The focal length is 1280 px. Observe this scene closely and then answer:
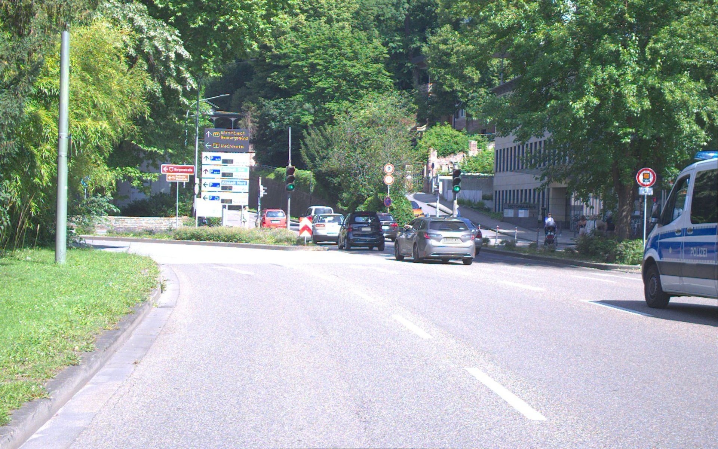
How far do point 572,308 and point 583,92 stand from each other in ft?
68.1

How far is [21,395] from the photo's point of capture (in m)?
9.11

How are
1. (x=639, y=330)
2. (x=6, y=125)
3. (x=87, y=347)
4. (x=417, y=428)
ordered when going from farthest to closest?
(x=6, y=125), (x=639, y=330), (x=87, y=347), (x=417, y=428)

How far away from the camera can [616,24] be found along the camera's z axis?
38.8 m

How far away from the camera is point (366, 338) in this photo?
1504 cm

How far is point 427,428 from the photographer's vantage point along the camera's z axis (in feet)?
29.0

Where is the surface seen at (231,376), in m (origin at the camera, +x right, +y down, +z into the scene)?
(-1.13, 1.40, 11.55)

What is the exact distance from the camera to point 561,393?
10537mm

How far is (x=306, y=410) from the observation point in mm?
9589

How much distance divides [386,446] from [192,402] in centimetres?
227

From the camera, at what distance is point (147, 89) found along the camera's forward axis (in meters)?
37.9

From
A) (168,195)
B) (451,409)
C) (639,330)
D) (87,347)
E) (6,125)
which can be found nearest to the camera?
(451,409)

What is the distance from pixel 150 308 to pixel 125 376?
17.7ft

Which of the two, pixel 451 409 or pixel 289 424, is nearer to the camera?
pixel 289 424

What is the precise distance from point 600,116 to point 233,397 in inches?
1252

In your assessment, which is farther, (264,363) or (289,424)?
(264,363)

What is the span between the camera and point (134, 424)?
8.93 meters

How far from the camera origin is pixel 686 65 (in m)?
39.5

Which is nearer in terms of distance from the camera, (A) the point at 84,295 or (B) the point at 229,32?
(A) the point at 84,295

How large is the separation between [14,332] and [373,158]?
2487 inches

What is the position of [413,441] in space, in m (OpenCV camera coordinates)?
(0.37, 1.43, 8.33)

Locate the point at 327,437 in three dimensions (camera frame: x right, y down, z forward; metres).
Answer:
(-0.19, 1.43, 8.49)

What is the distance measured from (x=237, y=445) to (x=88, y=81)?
2495cm
